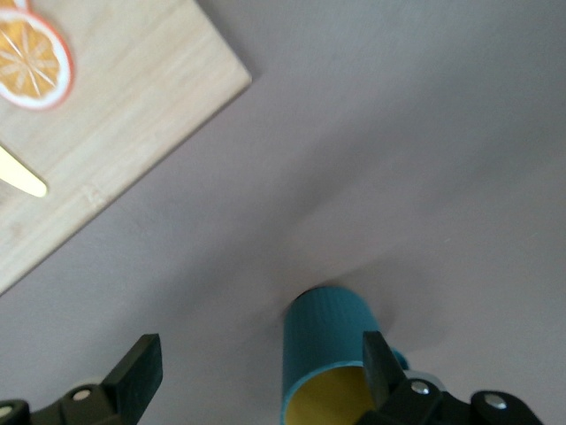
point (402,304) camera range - 28.4 centimetres
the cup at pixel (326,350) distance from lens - 20.6 centimetres
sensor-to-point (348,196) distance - 25.9 centimetres
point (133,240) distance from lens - 26.9 centimetres
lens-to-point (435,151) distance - 25.0 centimetres
